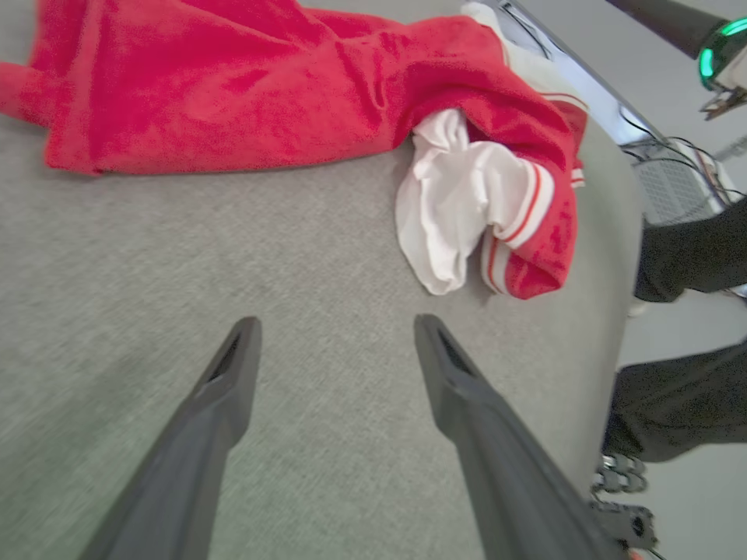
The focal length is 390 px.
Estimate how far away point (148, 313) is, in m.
0.153
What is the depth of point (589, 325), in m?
0.290
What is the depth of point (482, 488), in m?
0.066
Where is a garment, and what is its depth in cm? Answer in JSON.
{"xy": [234, 86], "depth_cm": 18.5}
